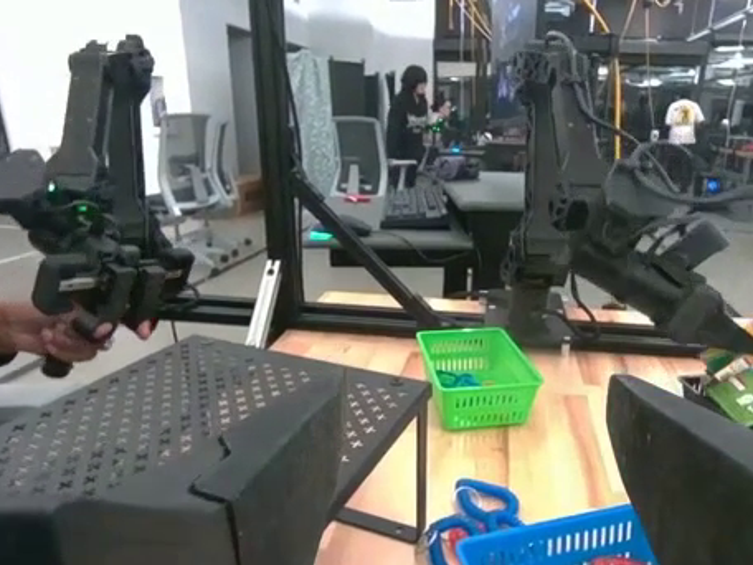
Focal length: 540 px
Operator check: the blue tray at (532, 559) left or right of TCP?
Right

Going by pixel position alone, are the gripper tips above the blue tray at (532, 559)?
Yes

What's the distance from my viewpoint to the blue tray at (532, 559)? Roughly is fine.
Approx. 360 millimeters

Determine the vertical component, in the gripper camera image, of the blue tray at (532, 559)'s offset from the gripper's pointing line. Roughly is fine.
234 millimeters down

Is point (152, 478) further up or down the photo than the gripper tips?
Down

